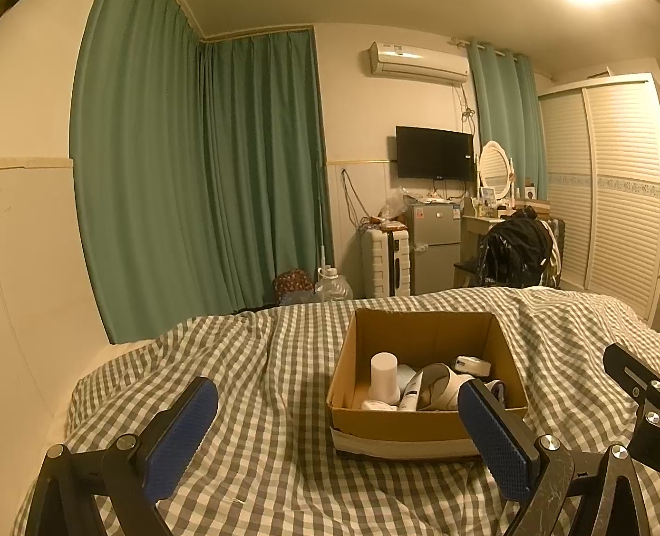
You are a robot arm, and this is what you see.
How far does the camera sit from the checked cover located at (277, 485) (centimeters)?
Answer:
23.1 centimeters.
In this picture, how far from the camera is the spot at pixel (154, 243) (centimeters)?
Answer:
116.6 centimeters.
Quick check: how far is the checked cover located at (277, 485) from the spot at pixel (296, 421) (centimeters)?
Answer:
12.7 centimeters.
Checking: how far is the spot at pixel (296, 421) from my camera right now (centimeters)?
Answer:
35.7 centimeters.
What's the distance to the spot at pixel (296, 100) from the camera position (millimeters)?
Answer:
2089 millimeters.
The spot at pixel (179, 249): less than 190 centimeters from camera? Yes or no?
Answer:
Yes.
